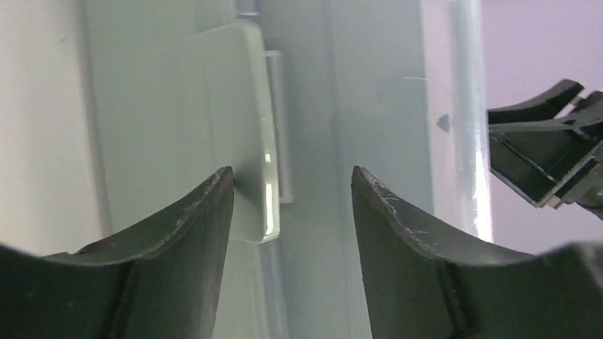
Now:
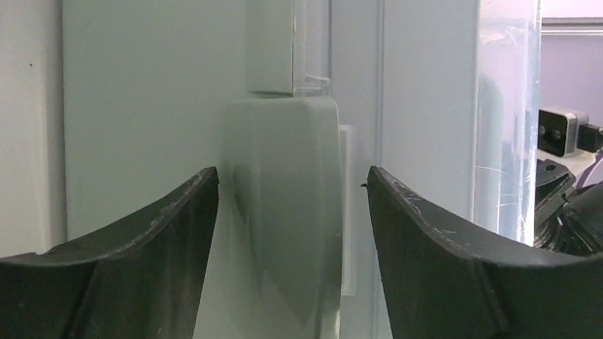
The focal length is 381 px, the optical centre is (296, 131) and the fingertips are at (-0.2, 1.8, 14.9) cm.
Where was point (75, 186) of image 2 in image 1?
[109, 148]
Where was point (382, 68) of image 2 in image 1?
[327, 14]
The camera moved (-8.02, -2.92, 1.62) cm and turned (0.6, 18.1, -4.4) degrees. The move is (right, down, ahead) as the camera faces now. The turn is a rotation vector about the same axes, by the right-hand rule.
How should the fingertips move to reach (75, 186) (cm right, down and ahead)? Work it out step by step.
Match in image 1: (109, 148)
Lens distortion: small
Corrected for the turn = (109, 148) rotated by (-0.6, -18.1, 4.4) degrees = (-76, 133)
Shift in x = -76 - 75 = -151 px
Pixels from centre = -76 - 296 = -372 px
Depth = (focal length × move right - pixels from centre × move ahead) / shift = (381 × (-8.02) - (-372) × 1.62) / (-151) = (-3055.62 - (-602.64)) / (-151) = -2452.98 / (-151) = 16.2 cm
Right of the camera ≈ -9.5 cm
Down from the camera ≈ 2.4 cm
Offset = (right, down, depth) - fingertips = (-9.5, 2.4, 16.2) - (-0.2, 1.8, 14.9) = (-9.3, 0.6, 1.3) cm
Between the fingers? no
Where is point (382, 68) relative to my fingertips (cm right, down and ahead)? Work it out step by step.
Match in image 1: (327, 14)
Lens distortion: small
Corrected for the turn = (327, 14) rotated by (-0.6, -18.1, 4.4) degrees = (214, 14)
Shift in x = 214 - 382 = -168 px
Pixels from centre = 214 - 296 = -82 px
Depth = (focal length × move right - pixels from centre × move ahead) / shift = (381 × (-8.02) - (-82) × 1.62) / (-168) = (-3055.62 - (-132.84)) / (-168) = -2922.78 / (-168) = 17.4 cm
Right of the camera = (x - centre x) × depth / focal length = (382 - 296) × 17.4 / 381 = 3.9 cm
Down from the camera = (y - centre y) × depth / focal length = (68 - 131) × 17.4 / 381 = -2.9 cm
Offset = (right, down, depth) - fingertips = (3.9, -2.9, 17.4) - (-0.2, 1.8, 14.9) = (4.1, -4.7, 2.5) cm
Between the fingers? no
